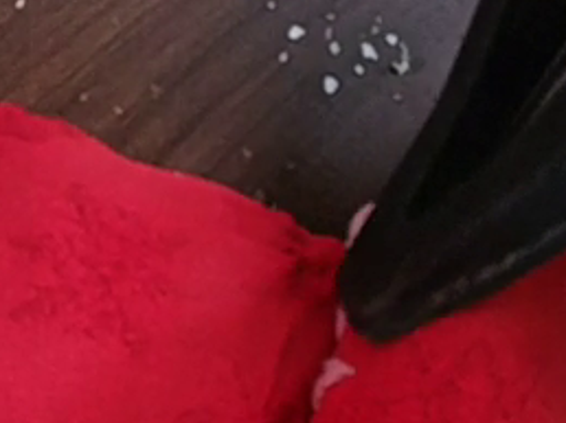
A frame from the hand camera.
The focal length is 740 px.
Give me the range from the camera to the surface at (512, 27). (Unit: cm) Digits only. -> 10.1
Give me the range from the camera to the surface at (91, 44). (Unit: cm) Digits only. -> 12.5
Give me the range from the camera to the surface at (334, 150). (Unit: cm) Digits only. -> 13.8
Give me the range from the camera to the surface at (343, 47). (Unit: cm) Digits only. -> 15.0
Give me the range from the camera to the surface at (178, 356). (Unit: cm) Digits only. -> 9.8
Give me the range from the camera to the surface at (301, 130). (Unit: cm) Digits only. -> 13.6
